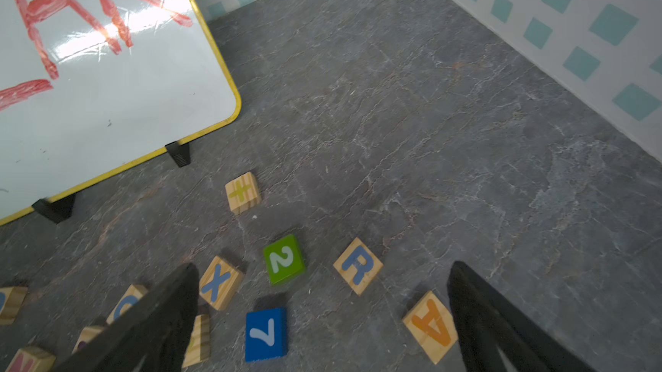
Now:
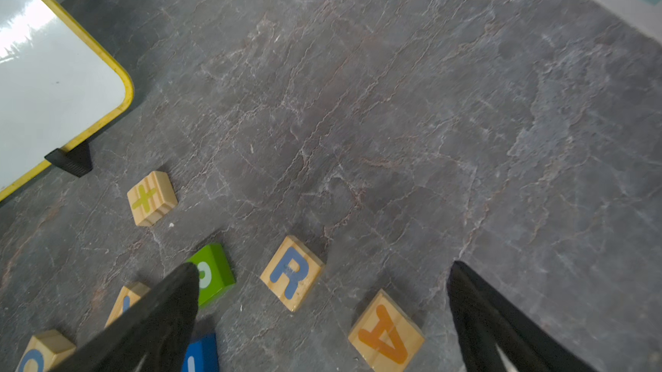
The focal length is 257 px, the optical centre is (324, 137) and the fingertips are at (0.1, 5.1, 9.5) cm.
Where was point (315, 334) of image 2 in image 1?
[371, 320]
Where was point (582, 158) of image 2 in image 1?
[585, 218]
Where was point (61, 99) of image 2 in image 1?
[190, 106]
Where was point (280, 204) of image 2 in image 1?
[347, 214]
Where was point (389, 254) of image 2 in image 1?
[435, 266]
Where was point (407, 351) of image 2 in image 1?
[451, 337]
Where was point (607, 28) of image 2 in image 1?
[603, 130]
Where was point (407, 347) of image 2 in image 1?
[450, 333]
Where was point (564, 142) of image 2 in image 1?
[572, 204]
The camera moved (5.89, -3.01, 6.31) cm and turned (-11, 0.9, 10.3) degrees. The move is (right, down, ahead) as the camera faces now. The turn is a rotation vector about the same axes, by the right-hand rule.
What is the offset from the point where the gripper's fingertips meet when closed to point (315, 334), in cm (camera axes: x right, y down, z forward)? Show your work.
Same point in image 1: (371, 320)
Lens distortion: small
Corrected for the turn = (371, 320) rotated by (11, -0.9, -10.3) degrees = (387, 244)
Disparity in y = 244 - 334 = -90 px
Pixels from centre = 244 - 137 = 107 px
Depth = (focal length * move down - pixels from centre * move ahead) / disparity = (257 * (-3.01) - 107 * 6.31) / (-90) = (-773.57 - 675.17) / (-90) = -1448.74 / (-90) = 16.1 cm
Right of the camera ≈ -0.5 cm
Down from the camera ≈ 11.6 cm
Offset = (right, down, depth) - fingertips = (-0.5, 11.6, 16.1) - (0.1, 5.1, 9.5) = (-0.6, 6.5, 6.6) cm
Would the fingertips close on that exact spot? no
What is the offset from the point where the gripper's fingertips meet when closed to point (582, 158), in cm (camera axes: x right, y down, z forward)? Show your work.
Same point in image 1: (585, 218)
Lens distortion: small, but non-square pixels can throw off triangulation
Depth by eye ≈ 15.5 cm
Right of the camera ≈ 15.7 cm
Down from the camera ≈ 1.2 cm
Offset = (right, down, depth) - fingertips = (15.7, 1.2, 15.5) - (0.1, 5.1, 9.5) = (15.6, -3.9, 6.0) cm
Would the fingertips close on that exact spot? no
